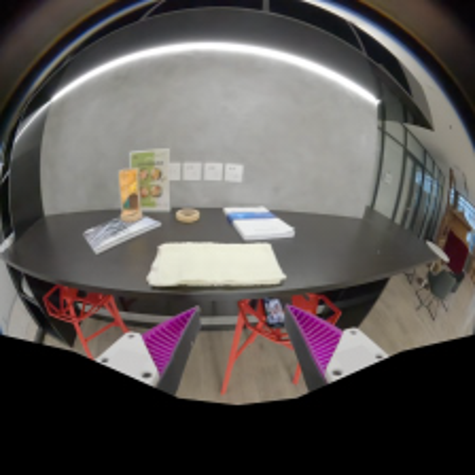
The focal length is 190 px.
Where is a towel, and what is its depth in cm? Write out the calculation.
Location: (196, 264)
Endpoints: (153, 264), (276, 264)
Size in pixels = 276 - 153 = 123 px
Physical size ≈ 34.5 cm
Depth = focal length · physical size / size in pixels = 190 · 34.5 / 123 = 53.3 cm
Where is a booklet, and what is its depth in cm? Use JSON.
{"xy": [104, 236], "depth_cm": 56.9}
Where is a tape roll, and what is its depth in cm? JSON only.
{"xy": [187, 215], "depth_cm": 81.2}
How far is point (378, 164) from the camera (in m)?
2.82
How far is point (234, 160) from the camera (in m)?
0.85
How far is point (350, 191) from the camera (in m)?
1.03
